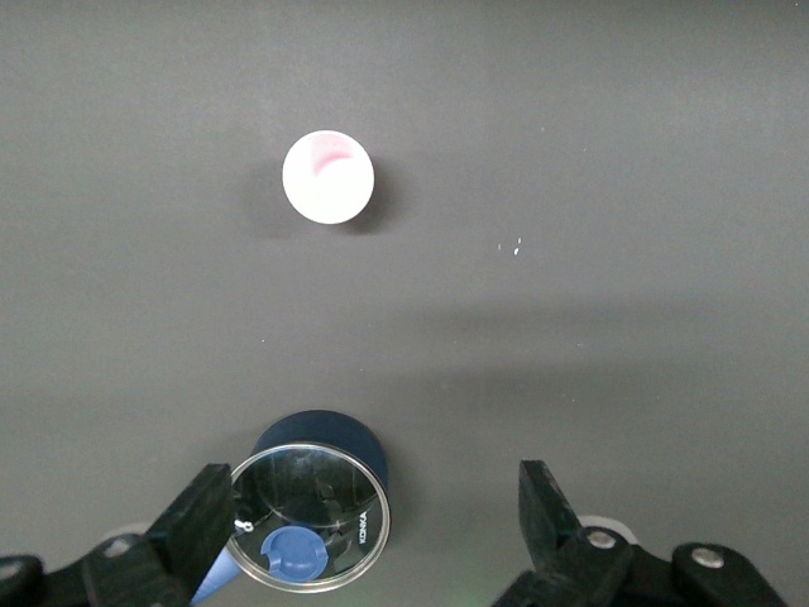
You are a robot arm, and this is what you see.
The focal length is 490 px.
State the distance between the gripper fingertips and the cup. Report lengths in m. Number only.
0.378
Would the saucepan remain out ahead of the end effector after it moves 0.1 meters forward?
Yes.
Tell me whether the saucepan is left or right of the end effector.
left
